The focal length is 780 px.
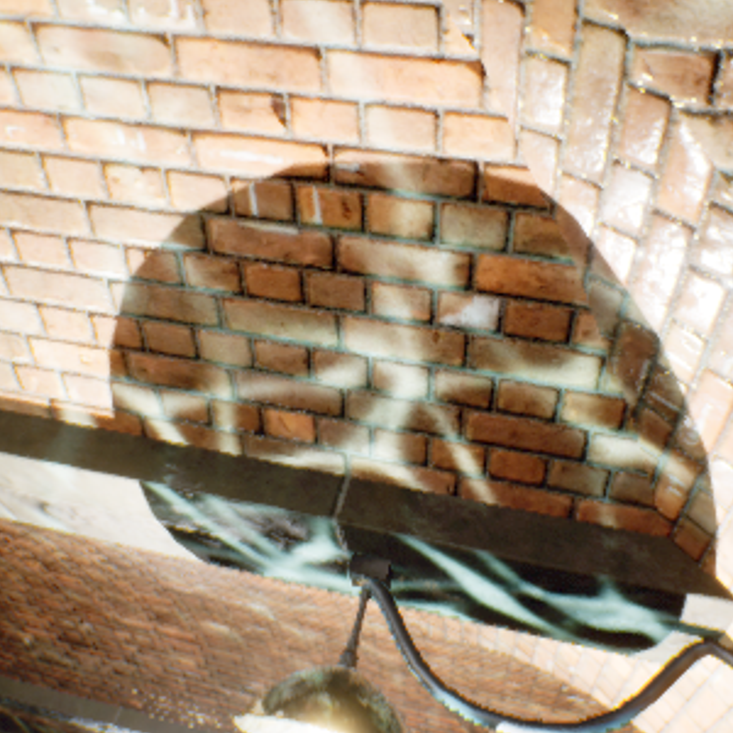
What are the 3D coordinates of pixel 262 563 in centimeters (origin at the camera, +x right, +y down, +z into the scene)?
(-33, 62, 261)

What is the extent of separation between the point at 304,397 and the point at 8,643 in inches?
224

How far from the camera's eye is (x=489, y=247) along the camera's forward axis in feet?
5.36

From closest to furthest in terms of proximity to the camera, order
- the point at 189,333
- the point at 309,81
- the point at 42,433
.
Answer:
the point at 309,81, the point at 189,333, the point at 42,433

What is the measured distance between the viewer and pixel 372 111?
4.90ft

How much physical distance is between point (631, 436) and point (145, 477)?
135 centimetres

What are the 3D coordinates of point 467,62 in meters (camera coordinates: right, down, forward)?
(0.19, -0.56, 1.37)

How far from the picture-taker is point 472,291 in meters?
1.72

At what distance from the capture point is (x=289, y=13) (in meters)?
1.40

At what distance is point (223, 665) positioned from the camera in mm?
5846

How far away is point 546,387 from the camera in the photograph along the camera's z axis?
185cm

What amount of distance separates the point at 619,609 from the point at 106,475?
1495 millimetres

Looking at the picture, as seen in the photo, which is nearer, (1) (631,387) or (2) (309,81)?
(2) (309,81)

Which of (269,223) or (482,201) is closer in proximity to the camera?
(482,201)

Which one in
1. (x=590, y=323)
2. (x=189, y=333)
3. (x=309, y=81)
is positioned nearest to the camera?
(x=309, y=81)

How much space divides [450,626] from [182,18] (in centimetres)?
327

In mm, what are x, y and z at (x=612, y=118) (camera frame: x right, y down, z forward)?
(421, -427, 1286)

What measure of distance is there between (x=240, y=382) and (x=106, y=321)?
391 millimetres

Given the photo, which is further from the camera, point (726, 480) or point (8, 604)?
point (8, 604)

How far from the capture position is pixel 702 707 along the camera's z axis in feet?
8.12

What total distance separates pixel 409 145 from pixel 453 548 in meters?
1.11

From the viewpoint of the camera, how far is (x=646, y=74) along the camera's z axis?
118cm

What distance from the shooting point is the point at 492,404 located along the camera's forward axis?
6.33 feet
